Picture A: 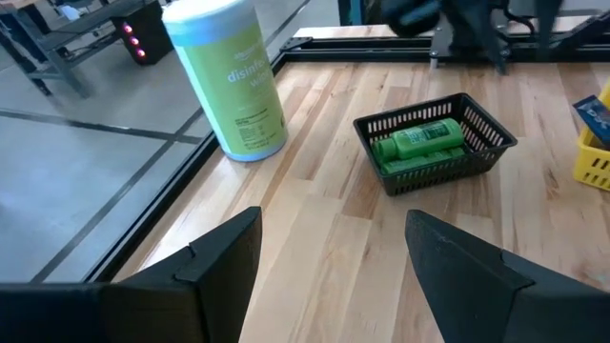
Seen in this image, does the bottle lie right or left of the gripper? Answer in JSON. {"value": "right"}
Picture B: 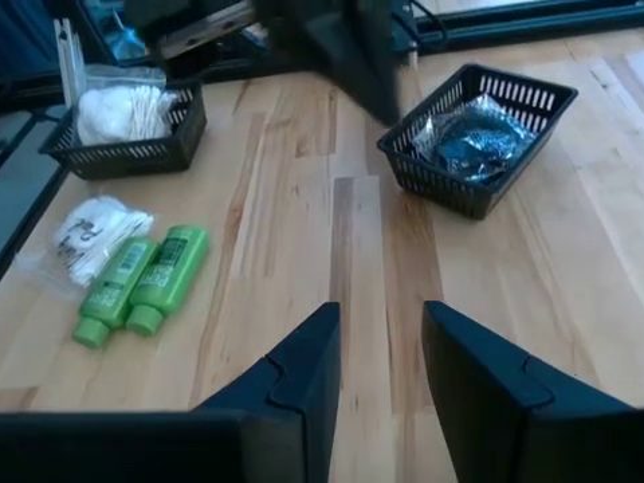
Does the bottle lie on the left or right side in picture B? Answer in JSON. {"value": "left"}
